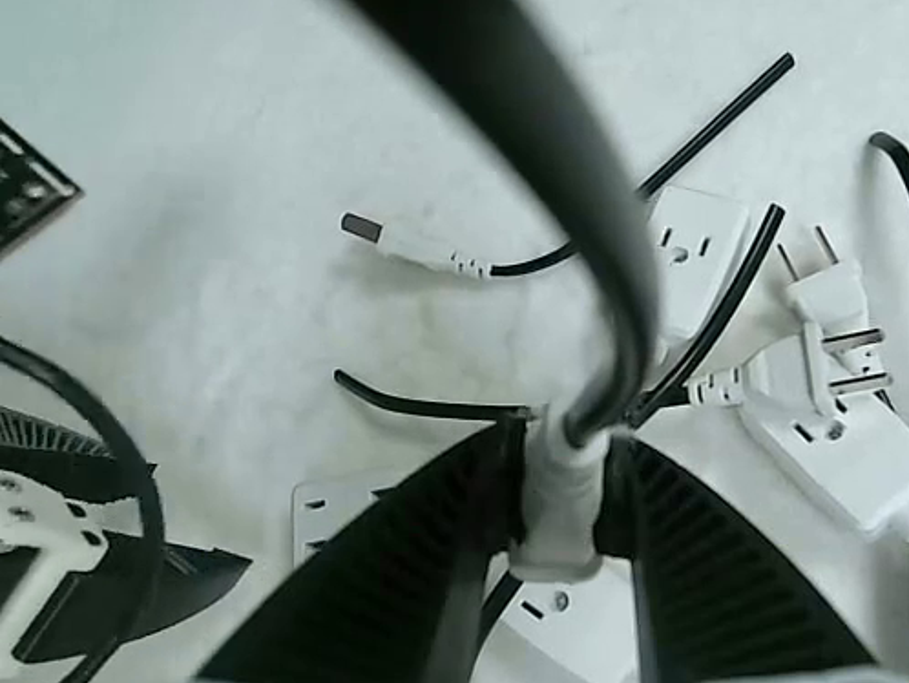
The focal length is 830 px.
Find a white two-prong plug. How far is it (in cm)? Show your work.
Location: (555, 521)
Edge pixels: (523, 490), (601, 496)
Apparent span = √((601 - 523)² + (496 - 490)²) = 78 px
Real span ≈ 1.2 cm
Distance from the camera = focal length × real span / apparent span = 830 × 1.2 / 78 = 12.8 cm
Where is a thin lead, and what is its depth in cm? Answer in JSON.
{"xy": [393, 238], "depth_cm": 28.3}
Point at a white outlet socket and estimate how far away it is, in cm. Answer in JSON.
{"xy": [570, 618], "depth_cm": 22.3}
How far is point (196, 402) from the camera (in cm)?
30.4
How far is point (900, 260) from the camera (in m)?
0.253
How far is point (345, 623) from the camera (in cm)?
9.0
